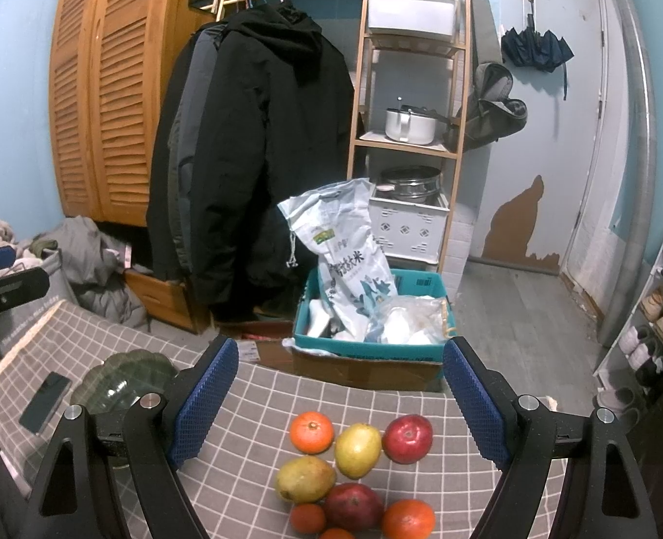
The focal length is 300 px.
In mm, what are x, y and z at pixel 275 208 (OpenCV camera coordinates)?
(-129, -139, 674)

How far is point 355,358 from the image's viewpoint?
1.992ft

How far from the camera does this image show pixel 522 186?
134.9cm

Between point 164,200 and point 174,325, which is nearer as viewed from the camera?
point 164,200

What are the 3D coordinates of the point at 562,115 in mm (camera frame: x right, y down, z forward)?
(1218, -810, 1081)

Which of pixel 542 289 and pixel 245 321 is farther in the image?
pixel 542 289

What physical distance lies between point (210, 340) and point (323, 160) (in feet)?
2.46

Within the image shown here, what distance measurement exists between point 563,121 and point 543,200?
1.573ft

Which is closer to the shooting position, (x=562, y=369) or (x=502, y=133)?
(x=502, y=133)

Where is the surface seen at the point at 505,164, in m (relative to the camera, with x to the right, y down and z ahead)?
(0.911, -0.547, 1.320)

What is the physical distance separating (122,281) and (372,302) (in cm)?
96.9

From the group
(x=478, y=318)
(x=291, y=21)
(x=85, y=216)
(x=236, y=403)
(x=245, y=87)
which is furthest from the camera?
(x=478, y=318)

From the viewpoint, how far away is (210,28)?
0.54m

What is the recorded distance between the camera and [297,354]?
0.64 metres

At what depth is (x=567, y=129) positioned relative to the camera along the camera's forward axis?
110.9cm

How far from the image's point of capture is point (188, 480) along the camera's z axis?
0.976 ft

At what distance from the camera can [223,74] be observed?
0.53m

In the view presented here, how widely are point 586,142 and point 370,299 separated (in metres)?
1.59

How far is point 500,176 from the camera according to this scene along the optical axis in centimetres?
136.0

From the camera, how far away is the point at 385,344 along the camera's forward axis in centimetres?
58.6

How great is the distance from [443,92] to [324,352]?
0.91m

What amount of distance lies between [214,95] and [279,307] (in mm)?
713

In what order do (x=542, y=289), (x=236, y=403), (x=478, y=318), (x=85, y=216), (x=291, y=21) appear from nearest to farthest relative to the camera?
1. (x=236, y=403)
2. (x=291, y=21)
3. (x=85, y=216)
4. (x=478, y=318)
5. (x=542, y=289)
